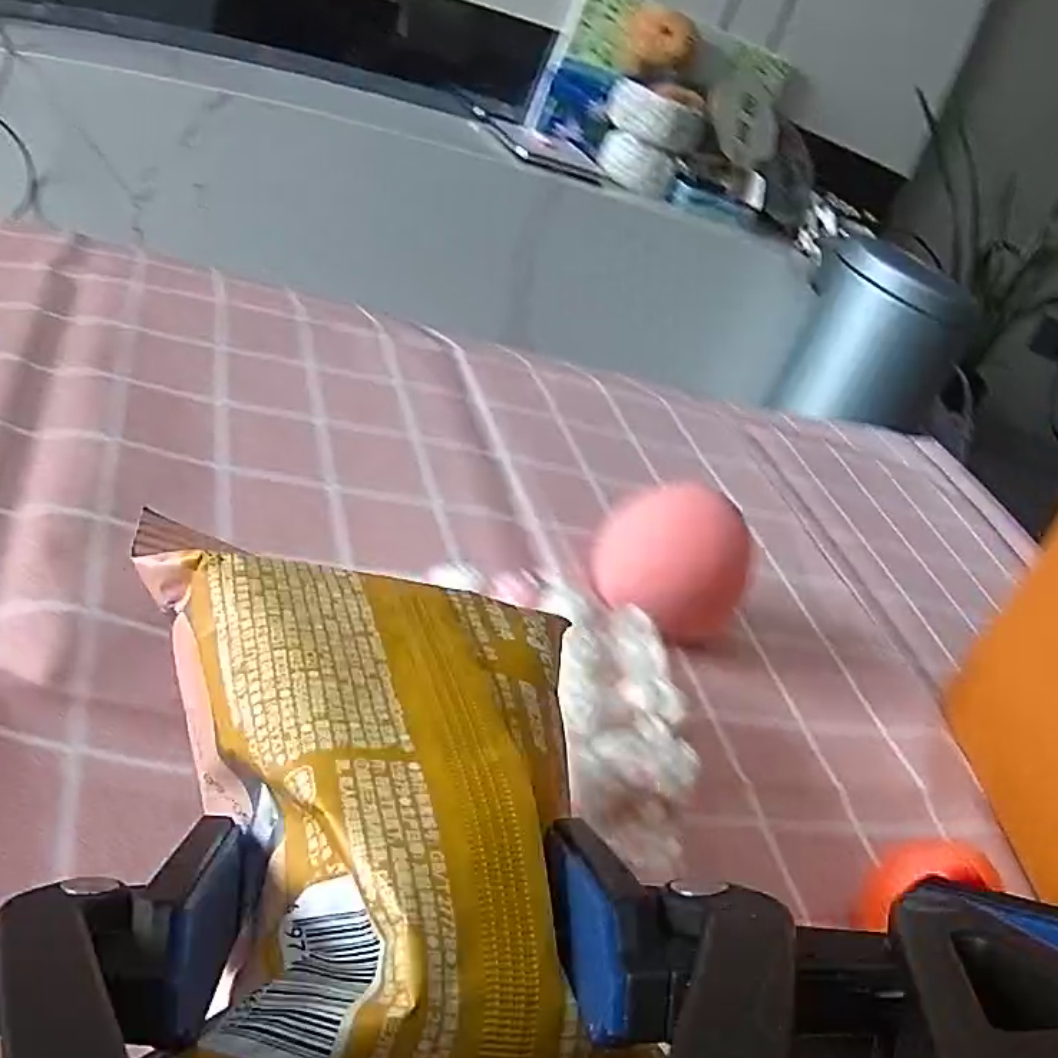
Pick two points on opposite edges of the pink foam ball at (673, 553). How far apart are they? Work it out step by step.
Physical size ≈ 5.2 cm
Edge pixels: (608, 514), (743, 596)
Size in the image = √((743 - 608)² + (596 - 514)²) = 158 px
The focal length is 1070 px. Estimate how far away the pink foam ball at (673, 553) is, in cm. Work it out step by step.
Depth = focal length · physical size / size in the image = 1070 · 5.2 / 158 = 35.2 cm
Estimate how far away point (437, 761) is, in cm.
12.9
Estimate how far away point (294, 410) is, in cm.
40.6
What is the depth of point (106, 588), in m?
0.29
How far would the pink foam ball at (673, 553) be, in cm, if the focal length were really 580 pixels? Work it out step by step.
Depth = focal length · physical size / size in the image = 580 · 5.2 / 158 = 19.1 cm
